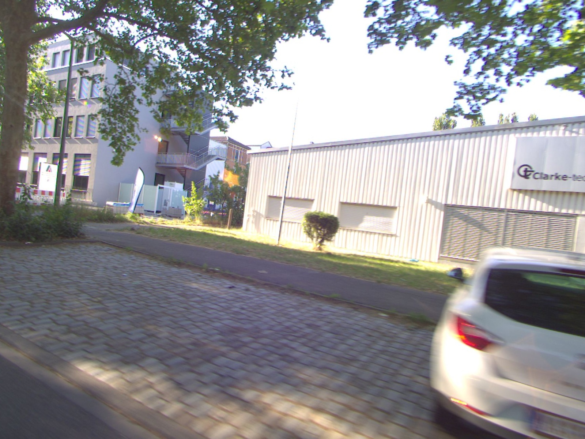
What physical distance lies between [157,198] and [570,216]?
26450mm

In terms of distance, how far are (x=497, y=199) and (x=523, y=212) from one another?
41.9 inches

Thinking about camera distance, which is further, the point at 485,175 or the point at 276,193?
the point at 276,193

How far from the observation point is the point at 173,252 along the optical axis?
9930 millimetres

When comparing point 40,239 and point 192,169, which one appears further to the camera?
point 192,169

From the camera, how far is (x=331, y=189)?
19.2 meters

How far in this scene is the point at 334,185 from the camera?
19.1 m

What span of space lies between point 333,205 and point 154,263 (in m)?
12.1

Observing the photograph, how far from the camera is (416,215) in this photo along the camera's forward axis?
17.0m

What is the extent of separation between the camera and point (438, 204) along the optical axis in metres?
16.6

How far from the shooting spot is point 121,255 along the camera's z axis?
896cm

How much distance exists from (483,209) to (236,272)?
12.2m

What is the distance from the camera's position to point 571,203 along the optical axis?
14220mm

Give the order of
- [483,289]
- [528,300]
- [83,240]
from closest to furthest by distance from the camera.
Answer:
1. [528,300]
2. [483,289]
3. [83,240]

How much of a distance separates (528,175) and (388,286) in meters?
10.3

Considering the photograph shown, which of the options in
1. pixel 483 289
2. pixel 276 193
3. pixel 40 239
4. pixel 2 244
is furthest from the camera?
pixel 276 193

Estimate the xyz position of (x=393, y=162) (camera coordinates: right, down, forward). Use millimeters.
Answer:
(4857, -2639, 17668)

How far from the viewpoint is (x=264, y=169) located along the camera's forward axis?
21.4 meters

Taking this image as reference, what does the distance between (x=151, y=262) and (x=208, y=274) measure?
1658 mm

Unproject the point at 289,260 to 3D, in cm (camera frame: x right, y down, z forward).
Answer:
(-9, 116, 1053)

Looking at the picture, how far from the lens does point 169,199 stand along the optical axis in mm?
30476

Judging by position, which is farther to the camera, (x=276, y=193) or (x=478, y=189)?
(x=276, y=193)

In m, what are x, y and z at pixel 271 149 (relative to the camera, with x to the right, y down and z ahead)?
(-1.24, -3.92, 21.13)
